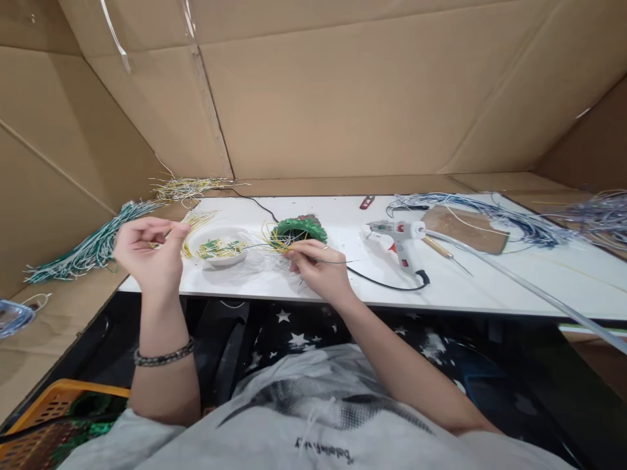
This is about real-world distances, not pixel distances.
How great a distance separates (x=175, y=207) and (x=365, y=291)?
0.550 metres

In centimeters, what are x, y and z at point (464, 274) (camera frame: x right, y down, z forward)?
(23.2, 8.2, 38.8)

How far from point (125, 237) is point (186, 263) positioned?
7.46 inches

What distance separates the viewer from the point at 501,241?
46.3cm

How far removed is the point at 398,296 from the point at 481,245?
228mm

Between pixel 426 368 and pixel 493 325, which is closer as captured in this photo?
pixel 426 368

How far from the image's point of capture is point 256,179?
2.413 ft

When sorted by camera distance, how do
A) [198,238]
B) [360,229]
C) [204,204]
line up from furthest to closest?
[204,204] → [360,229] → [198,238]

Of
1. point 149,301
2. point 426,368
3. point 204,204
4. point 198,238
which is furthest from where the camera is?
point 204,204

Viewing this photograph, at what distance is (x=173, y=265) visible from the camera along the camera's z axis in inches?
8.59

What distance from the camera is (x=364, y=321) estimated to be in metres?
0.278

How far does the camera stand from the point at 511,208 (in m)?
0.570

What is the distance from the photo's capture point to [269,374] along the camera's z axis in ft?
1.124

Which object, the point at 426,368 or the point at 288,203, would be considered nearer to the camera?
the point at 426,368

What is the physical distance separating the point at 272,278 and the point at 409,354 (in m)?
0.214

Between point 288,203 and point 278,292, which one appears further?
point 288,203

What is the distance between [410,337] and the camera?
1.547 feet

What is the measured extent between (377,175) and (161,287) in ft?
2.571

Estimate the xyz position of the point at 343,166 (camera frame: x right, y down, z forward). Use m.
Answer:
(0.097, -0.322, 0.755)

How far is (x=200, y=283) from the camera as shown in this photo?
1.054 feet

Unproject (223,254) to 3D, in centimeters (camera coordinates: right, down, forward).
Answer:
(-16.3, 4.7, 34.9)

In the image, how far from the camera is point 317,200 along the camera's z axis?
0.600m

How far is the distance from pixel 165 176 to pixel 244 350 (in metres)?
0.795
